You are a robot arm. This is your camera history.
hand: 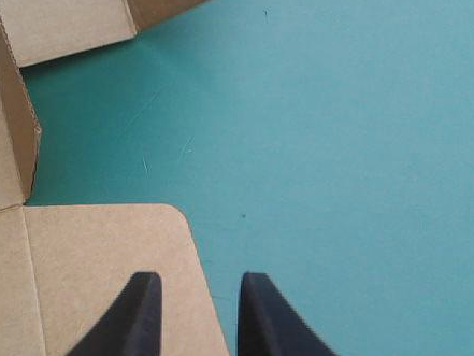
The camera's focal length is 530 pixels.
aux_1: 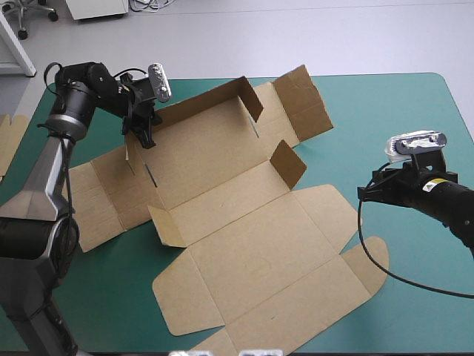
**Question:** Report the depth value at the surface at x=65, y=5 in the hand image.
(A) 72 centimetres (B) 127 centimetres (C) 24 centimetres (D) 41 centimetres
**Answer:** D

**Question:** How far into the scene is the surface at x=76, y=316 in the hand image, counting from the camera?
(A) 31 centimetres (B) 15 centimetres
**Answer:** A

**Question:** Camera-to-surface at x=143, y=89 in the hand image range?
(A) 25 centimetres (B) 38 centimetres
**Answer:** B

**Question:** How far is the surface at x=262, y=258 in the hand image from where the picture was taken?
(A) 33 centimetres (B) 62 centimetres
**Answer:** A

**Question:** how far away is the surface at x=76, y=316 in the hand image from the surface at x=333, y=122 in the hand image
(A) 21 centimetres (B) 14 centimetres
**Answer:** A

